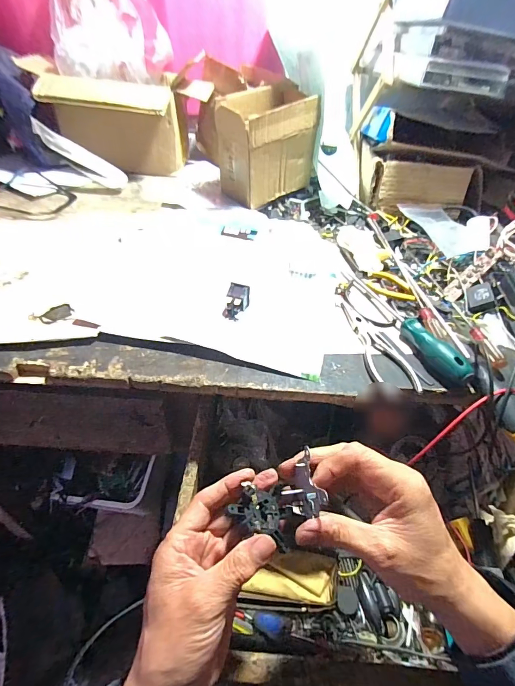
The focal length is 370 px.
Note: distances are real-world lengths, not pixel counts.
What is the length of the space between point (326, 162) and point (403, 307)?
49.2cm

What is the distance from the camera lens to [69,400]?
0.449 m

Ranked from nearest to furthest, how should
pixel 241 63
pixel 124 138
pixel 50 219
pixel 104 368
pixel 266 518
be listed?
pixel 266 518, pixel 104 368, pixel 50 219, pixel 124 138, pixel 241 63

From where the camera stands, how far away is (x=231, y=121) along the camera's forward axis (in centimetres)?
55.0

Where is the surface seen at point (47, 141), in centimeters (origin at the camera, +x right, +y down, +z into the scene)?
(-33.4, -32.1, 58.2)

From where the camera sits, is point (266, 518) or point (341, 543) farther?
point (266, 518)

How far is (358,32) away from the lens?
682 millimetres

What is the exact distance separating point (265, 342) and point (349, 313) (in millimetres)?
123

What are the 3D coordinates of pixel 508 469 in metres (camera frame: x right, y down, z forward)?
(0.293, 0.148, 0.428)

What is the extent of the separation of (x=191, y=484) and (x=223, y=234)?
1.209 ft

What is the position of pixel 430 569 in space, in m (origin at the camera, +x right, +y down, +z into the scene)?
(0.118, 0.155, 0.250)

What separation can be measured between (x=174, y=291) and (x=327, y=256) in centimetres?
22.9

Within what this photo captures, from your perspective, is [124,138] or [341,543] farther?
[124,138]

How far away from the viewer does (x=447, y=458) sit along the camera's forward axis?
1.619 feet

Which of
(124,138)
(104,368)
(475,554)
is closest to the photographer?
(104,368)

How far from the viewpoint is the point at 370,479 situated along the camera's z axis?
26.8cm

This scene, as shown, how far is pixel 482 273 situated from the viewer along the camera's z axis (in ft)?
1.699

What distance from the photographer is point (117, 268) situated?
1.635 feet

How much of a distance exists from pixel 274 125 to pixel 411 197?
24.8 centimetres

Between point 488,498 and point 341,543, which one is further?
point 488,498

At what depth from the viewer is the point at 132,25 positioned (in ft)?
2.095

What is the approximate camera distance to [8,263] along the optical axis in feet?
1.627

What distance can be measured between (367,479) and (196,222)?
1.537ft
